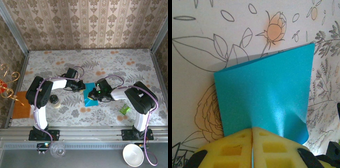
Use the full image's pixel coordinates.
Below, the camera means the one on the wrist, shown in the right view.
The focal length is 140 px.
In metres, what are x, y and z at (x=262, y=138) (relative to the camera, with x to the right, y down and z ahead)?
(0.003, 0.030, 0.074)

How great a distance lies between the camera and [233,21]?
64 mm

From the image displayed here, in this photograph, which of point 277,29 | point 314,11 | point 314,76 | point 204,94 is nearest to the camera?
point 204,94

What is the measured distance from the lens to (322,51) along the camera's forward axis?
0.138 meters

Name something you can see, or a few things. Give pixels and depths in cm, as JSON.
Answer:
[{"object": "floral table", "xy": [178, 87], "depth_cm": 5.5}]

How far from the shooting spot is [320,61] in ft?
0.459

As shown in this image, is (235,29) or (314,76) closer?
(235,29)

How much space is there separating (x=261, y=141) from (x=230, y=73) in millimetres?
39

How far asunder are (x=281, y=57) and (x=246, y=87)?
3.4cm

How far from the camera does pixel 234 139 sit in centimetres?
7.4

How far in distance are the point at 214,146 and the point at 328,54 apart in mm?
142

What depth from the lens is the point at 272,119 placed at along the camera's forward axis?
0.105 m

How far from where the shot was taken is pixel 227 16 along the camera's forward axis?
6.1 cm

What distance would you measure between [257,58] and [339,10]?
116 mm

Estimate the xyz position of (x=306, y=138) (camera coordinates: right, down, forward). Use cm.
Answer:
(6.0, 6.5, 16.4)

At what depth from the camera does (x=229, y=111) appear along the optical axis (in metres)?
0.075

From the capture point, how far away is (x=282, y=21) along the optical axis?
87 millimetres

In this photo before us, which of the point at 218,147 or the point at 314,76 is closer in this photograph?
the point at 218,147
